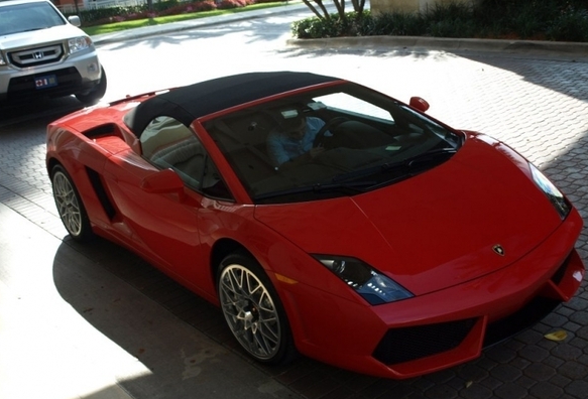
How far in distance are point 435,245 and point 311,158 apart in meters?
1.09

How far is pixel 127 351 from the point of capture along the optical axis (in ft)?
16.2

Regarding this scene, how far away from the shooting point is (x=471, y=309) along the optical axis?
3.78m

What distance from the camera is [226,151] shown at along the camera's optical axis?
4.82m

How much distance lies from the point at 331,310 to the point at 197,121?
1728 millimetres

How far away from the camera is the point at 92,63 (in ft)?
41.2

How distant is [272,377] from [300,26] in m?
15.3

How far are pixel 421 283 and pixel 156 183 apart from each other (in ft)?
5.92

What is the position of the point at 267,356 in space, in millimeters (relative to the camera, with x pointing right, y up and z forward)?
(-147, -881, 4445)

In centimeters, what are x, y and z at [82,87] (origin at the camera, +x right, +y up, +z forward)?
(-334, 178, 1254)

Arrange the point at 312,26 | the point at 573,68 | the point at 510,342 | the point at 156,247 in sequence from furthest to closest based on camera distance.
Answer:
the point at 312,26 → the point at 573,68 → the point at 156,247 → the point at 510,342

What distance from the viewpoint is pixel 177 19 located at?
98.8 ft

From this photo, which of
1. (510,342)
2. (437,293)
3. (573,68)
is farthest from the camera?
(573,68)

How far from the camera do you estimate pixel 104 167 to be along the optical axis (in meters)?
5.80

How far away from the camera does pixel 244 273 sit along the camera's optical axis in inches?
173

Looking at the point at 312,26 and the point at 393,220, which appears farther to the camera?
the point at 312,26

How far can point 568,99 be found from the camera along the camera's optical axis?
9612 mm

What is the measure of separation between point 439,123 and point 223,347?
2086 millimetres

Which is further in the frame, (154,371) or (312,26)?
(312,26)

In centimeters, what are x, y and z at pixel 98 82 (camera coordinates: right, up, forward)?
(-317, 190, 1286)

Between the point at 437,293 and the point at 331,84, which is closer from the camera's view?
the point at 437,293

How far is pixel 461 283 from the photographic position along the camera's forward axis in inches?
152

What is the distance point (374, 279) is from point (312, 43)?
47.4ft
